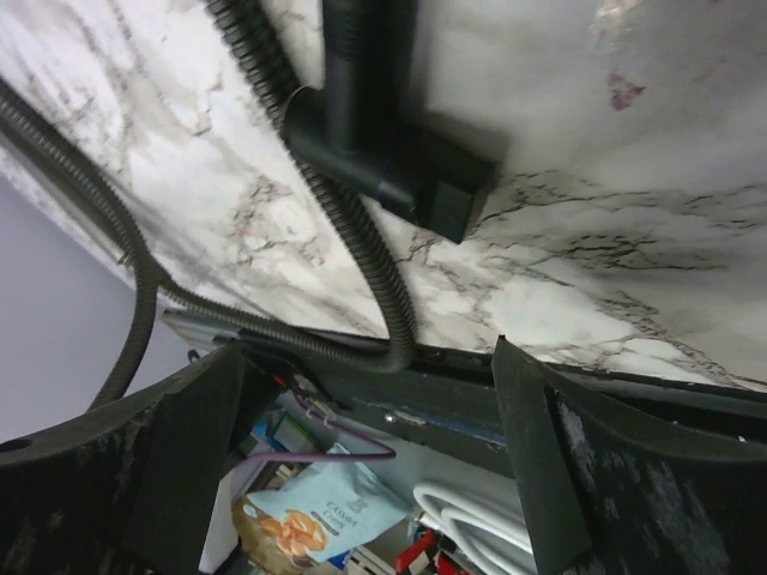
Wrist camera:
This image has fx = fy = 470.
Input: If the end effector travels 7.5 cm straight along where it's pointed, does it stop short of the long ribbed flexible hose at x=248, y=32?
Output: Nope.
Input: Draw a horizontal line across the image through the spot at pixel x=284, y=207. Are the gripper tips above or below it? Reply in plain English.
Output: In the image, the gripper tips are below the spot at pixel x=284, y=207.
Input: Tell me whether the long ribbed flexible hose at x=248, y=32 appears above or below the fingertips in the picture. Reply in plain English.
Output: In the picture, the long ribbed flexible hose at x=248, y=32 is above the fingertips.
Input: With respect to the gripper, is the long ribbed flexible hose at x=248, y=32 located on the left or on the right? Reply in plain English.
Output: Left, that's it.
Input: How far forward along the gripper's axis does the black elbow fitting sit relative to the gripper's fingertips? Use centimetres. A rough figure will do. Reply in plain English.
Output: Still 3 cm.
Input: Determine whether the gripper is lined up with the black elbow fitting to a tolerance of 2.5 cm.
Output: Nope.
